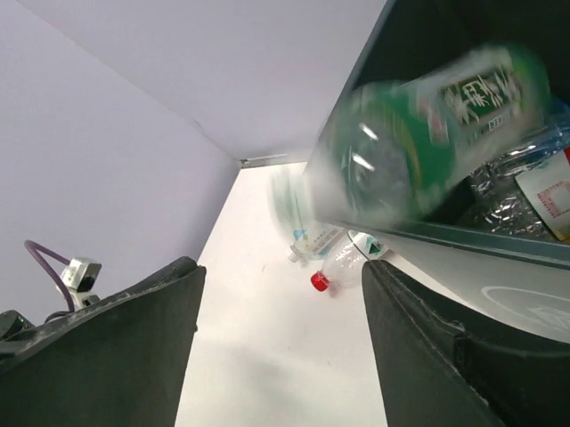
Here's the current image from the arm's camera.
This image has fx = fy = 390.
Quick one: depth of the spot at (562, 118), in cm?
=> ~34.7 cm
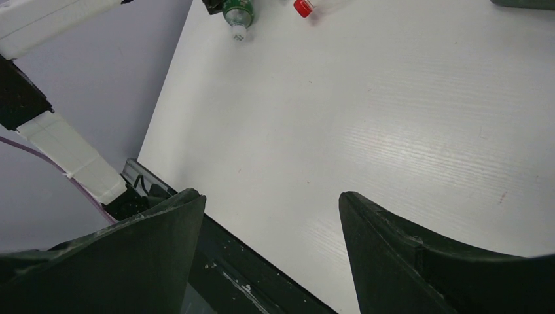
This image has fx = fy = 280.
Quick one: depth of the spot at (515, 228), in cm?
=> ~28.1 cm
